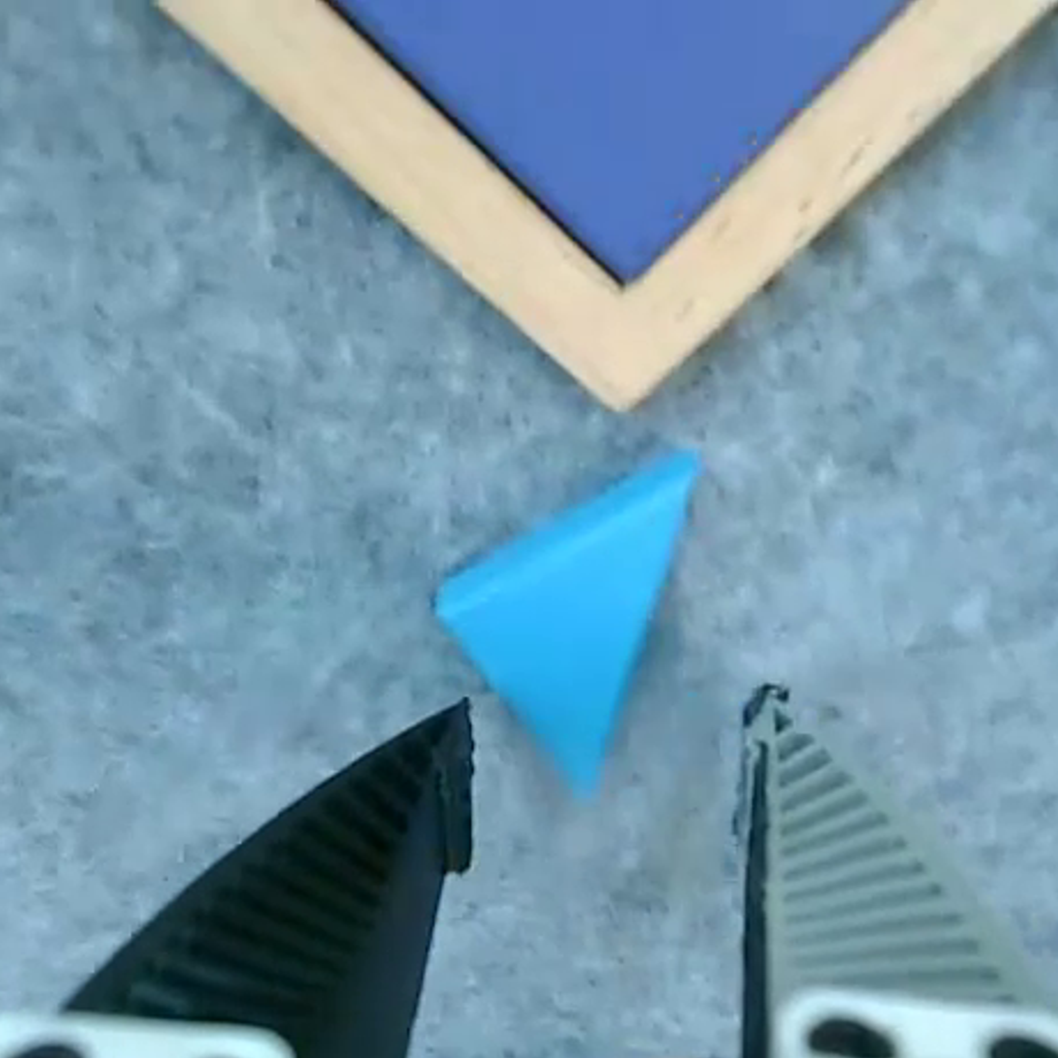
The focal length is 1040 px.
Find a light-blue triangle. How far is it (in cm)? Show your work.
Position in the image: (548, 612)
Edges: (469, 566), (648, 627)
Apparent size = √((648 - 469)² + (627 - 566)²) = 189 px
True size ≈ 2.2 cm
Depth = focal length × true size / apparent size = 1040 × 2.2 / 189 = 12.1 cm
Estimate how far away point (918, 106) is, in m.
0.093
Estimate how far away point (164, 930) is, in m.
0.086
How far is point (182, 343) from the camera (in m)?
0.113
